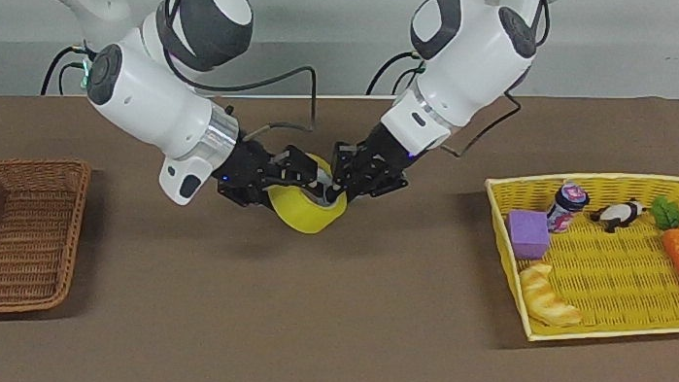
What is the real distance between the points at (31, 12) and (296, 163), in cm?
138.9
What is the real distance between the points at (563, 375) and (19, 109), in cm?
110.7
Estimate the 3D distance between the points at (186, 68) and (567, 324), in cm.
68.4
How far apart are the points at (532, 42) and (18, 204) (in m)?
0.866
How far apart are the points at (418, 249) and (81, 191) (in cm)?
59.8
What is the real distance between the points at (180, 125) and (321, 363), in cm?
43.3
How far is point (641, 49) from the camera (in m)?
1.945
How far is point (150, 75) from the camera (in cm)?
66.1
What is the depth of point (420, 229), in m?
1.057
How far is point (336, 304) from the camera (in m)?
0.966
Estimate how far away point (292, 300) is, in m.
0.969
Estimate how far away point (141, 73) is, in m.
0.653
